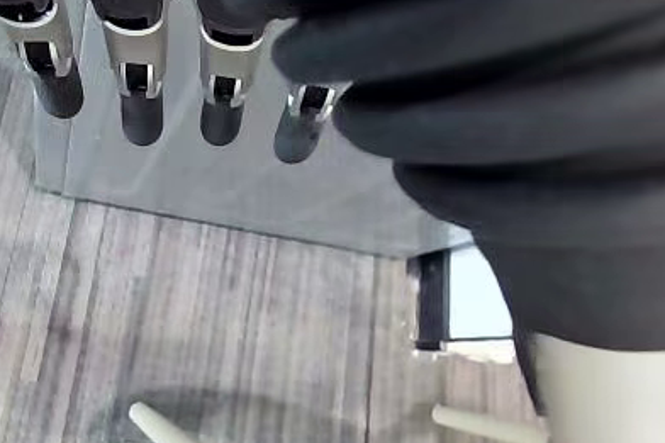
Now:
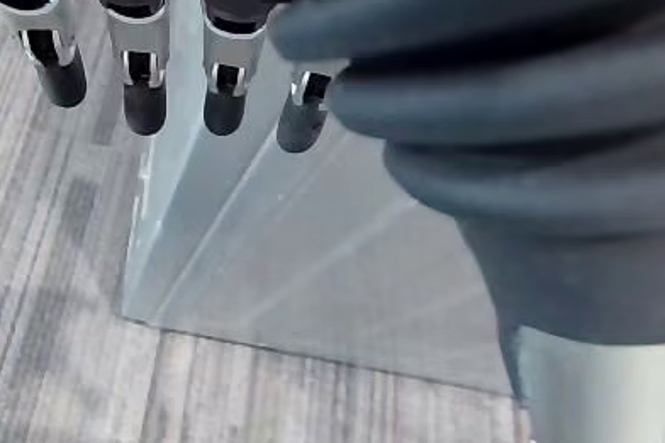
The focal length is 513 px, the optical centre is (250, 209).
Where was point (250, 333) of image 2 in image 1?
[153, 203]
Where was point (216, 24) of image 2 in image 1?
on the gripper
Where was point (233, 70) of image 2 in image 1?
on the gripper
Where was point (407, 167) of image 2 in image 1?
on the gripper
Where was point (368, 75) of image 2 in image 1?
on the gripper
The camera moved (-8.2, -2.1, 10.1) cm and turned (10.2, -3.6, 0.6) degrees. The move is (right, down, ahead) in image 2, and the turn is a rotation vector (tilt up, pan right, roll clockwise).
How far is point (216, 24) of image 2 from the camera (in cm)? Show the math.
In image 1: it moves with the camera, so can't triangulate
Depth ≈ 13.3 cm
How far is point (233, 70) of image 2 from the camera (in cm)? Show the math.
In image 1: it moves with the camera, so can't triangulate
Depth ≈ 14.8 cm
